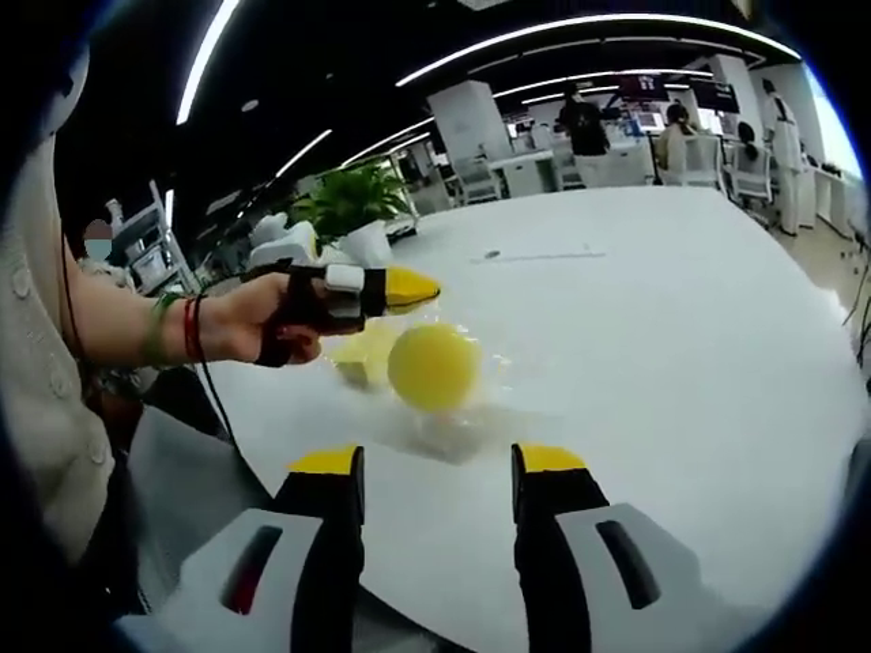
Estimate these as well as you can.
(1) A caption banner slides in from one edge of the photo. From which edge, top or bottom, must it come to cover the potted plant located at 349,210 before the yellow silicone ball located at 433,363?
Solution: top
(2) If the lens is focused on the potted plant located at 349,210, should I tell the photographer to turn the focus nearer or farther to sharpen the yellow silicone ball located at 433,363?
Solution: nearer
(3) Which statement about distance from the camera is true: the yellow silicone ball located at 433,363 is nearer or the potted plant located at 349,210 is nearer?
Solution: the yellow silicone ball is nearer
